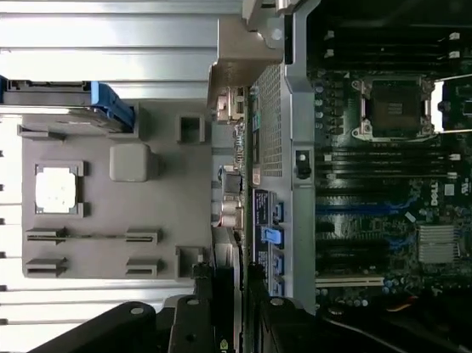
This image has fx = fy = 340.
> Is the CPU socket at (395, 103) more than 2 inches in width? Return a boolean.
true
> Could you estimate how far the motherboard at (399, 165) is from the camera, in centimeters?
38.6 centimeters
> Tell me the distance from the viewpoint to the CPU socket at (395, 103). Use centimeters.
38.3 centimeters
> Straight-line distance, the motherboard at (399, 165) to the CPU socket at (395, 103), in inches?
2.8 inches
